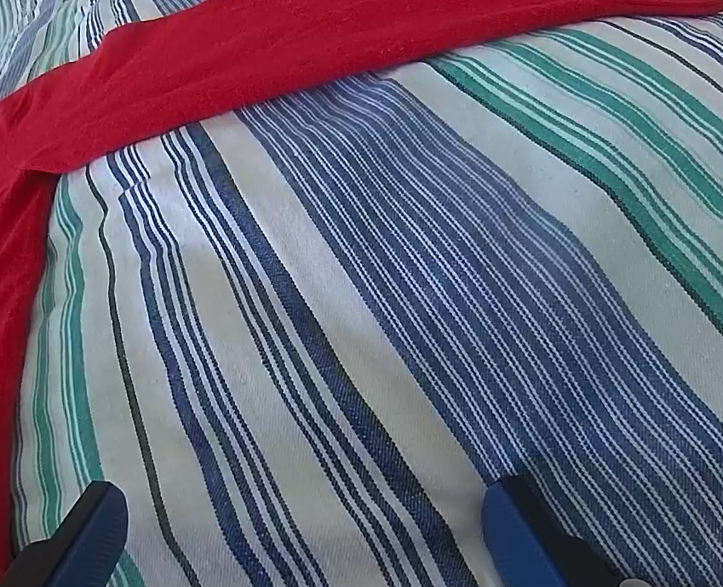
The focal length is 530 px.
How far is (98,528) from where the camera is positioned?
0.085 meters

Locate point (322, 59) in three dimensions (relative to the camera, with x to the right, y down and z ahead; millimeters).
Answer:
(-14, -95, 198)

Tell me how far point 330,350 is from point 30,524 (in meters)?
0.104

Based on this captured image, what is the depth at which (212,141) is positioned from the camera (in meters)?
0.196

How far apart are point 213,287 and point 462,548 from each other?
4.00 inches

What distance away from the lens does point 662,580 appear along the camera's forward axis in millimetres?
79

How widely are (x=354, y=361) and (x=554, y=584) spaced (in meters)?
0.071

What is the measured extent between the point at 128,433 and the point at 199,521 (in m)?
0.036

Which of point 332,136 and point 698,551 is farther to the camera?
point 332,136

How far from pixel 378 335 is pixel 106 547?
79mm

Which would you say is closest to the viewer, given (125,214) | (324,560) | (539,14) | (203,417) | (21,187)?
(324,560)

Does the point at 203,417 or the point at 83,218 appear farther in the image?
the point at 83,218

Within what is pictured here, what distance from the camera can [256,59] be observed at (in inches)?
8.42

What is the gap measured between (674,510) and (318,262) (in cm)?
10.9

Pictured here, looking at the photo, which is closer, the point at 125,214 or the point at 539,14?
the point at 539,14

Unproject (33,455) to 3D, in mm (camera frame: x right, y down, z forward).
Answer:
(-103, 50, 137)

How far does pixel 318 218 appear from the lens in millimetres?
154

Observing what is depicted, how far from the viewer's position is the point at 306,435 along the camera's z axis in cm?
11.9

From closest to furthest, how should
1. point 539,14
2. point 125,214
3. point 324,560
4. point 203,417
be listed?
point 324,560 < point 203,417 < point 539,14 < point 125,214

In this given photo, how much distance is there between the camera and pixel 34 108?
309 mm

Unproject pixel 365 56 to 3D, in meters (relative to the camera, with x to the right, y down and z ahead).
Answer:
(0.004, -0.092, 0.190)

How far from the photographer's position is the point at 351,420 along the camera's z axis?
0.118 m

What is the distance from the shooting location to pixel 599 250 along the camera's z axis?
0.392ft
